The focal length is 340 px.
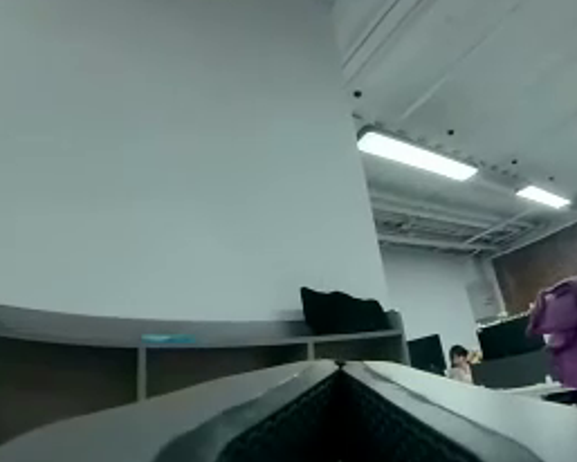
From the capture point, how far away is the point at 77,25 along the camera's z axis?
2.811 ft

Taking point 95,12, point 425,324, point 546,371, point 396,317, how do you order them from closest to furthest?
point 396,317
point 95,12
point 546,371
point 425,324

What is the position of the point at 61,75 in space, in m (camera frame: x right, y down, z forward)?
(-0.623, -0.397, 0.784)

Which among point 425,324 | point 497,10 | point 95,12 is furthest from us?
point 425,324

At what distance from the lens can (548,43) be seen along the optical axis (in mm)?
1711

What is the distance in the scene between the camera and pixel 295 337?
2.190 ft

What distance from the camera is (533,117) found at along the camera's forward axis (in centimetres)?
245.0

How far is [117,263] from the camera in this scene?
700 millimetres

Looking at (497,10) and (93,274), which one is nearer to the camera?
(93,274)

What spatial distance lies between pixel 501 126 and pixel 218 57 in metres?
2.648

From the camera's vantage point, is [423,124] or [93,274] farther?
[423,124]

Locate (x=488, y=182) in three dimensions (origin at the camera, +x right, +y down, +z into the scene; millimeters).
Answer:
(2177, -496, 3278)

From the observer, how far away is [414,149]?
210.8 cm

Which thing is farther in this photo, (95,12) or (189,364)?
(95,12)

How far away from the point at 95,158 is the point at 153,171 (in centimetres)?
14.3

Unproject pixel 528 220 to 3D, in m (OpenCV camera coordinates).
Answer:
(3.633, -0.075, 4.393)

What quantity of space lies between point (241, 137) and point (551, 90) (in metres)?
2.702

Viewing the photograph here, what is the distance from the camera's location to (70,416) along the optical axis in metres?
0.551

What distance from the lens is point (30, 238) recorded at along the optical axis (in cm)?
63.4

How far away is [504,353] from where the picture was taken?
245.0 centimetres

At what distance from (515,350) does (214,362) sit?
8.851 feet

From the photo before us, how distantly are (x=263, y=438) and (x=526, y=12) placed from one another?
8.154ft

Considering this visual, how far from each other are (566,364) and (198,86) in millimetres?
1070
